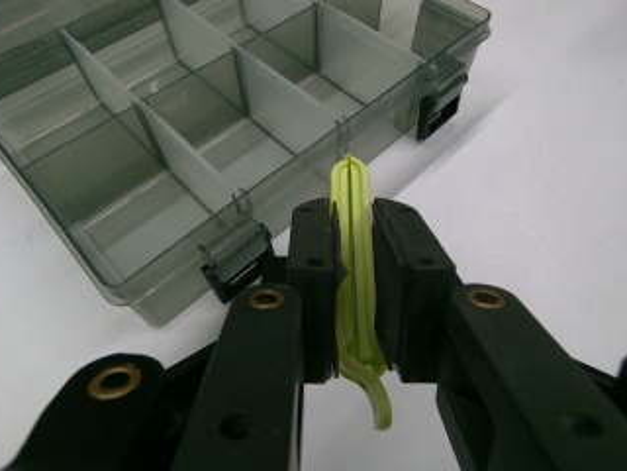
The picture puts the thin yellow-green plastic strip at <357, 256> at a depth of 3.7 inches.
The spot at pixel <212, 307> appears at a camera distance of 6.4 inches.
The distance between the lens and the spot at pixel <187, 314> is 6.3 inches.
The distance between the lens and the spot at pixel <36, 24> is 9.9 inches.
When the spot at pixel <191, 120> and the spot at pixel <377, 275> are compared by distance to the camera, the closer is the spot at pixel <377, 275>.
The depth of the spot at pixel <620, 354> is 5.9 inches.
